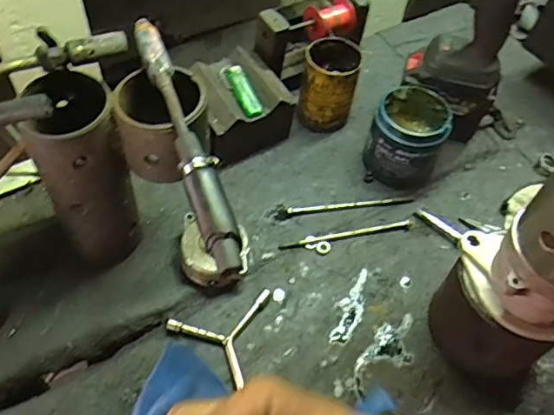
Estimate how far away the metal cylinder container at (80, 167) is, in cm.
57.1
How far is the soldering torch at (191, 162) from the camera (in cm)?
45.2
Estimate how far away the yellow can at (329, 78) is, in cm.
74.0
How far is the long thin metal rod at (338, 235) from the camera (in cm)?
65.4
